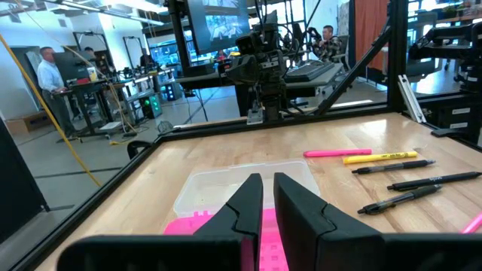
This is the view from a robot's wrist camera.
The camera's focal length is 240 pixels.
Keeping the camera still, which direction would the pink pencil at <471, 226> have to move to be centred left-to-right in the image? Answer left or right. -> left
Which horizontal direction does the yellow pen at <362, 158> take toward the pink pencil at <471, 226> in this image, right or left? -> right
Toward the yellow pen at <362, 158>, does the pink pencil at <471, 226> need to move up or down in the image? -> up
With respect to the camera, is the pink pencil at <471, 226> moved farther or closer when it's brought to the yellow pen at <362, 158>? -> farther
